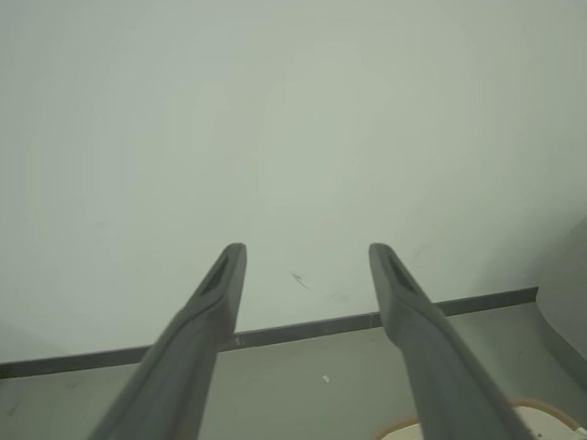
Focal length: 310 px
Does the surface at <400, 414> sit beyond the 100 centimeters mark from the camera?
Nope
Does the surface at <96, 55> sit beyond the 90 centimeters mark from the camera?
Nope
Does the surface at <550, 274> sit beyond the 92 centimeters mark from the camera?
Nope
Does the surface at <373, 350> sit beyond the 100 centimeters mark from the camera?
Nope
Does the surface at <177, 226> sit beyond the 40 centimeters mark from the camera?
Yep
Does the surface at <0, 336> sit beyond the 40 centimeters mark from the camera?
Yep
